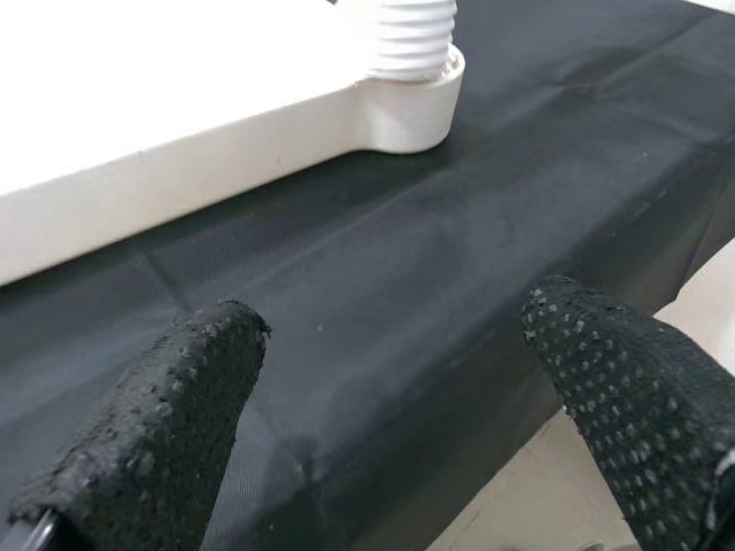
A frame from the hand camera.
Measured from the camera, the spot at [250, 496] sits behind the spot at [531, 330] by 43 mm.
The spot at [61, 226] lies at roughly 189 mm from the camera.
Measured from the camera, the spot at [399, 504] is 176 mm away.
The spot at [425, 23] sits 204 mm from the camera.
Measured from the camera, the spot at [273, 279] is 199 mm away.
The camera sees the spot at [348, 313] at a depth of 186 mm.
